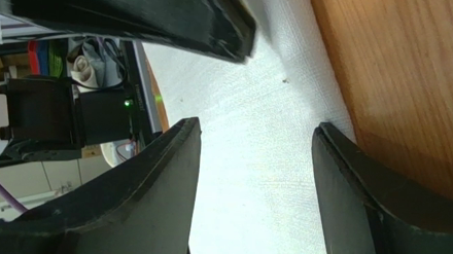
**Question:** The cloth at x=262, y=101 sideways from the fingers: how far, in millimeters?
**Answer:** 1 millimeter to the right

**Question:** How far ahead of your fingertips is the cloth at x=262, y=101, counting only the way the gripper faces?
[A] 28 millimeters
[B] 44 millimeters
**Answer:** A

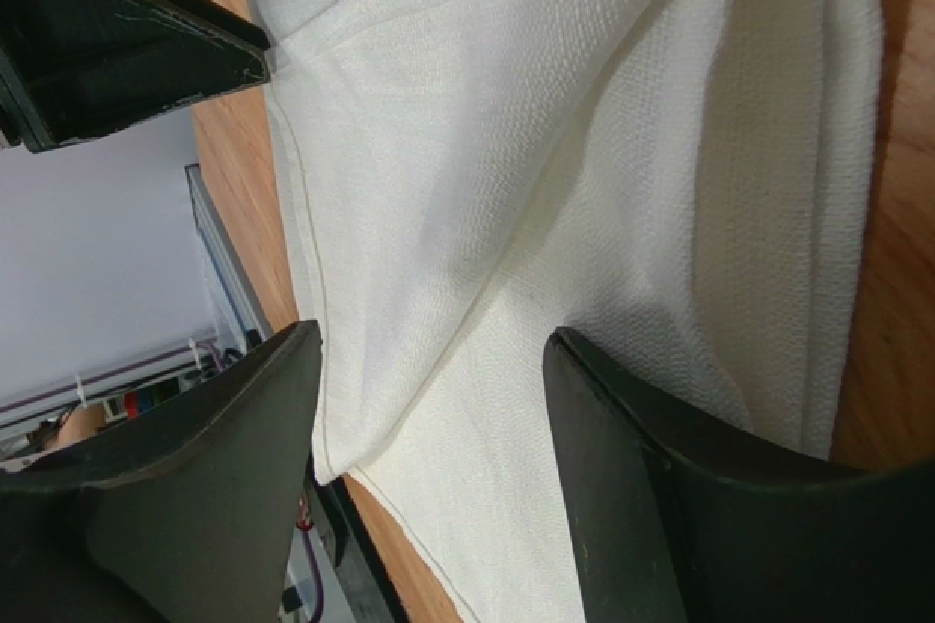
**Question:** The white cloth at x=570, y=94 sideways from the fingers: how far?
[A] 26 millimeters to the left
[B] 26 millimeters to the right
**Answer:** B

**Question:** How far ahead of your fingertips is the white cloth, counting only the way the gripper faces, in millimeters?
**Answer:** 18 millimeters

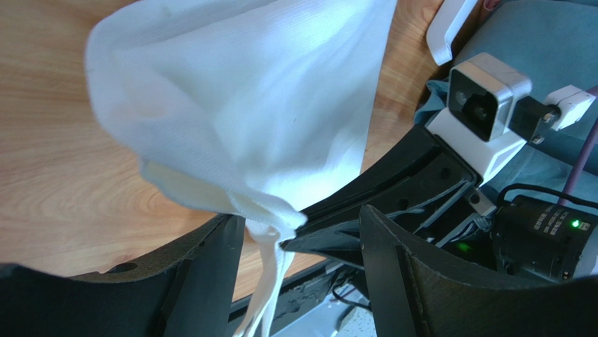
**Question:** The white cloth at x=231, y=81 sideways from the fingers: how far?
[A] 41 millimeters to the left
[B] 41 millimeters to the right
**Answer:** A

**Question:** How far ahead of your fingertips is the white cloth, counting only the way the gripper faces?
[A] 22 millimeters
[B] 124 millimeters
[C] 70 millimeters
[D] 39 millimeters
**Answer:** C

